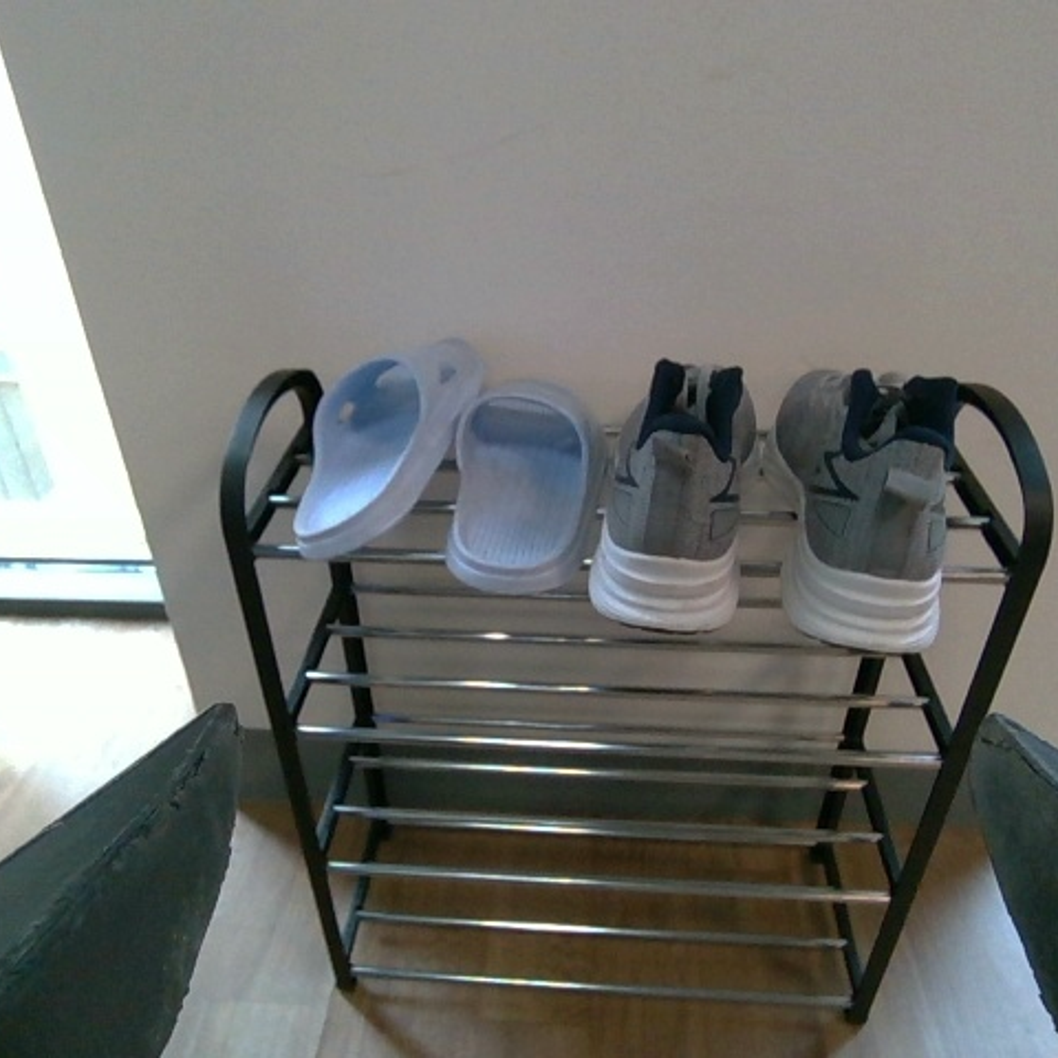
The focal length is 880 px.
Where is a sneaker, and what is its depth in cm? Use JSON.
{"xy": [664, 560], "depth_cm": 46.9}
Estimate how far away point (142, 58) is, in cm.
53.4
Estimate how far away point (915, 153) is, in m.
0.53
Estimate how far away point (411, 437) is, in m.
0.53
